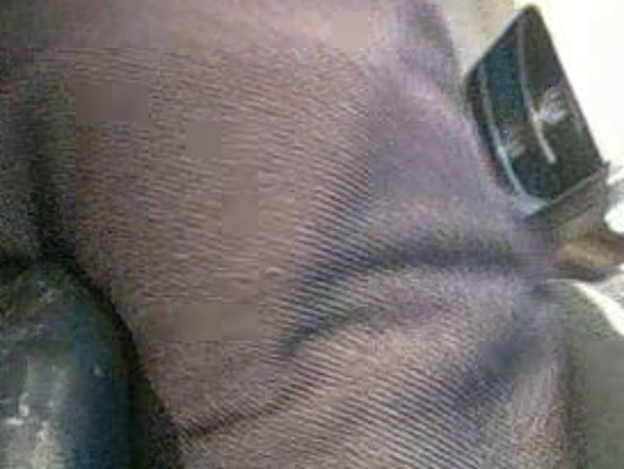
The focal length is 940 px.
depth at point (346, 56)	85 mm.
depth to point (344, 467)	74 mm.
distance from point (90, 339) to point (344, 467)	24 mm.
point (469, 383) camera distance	77 mm.
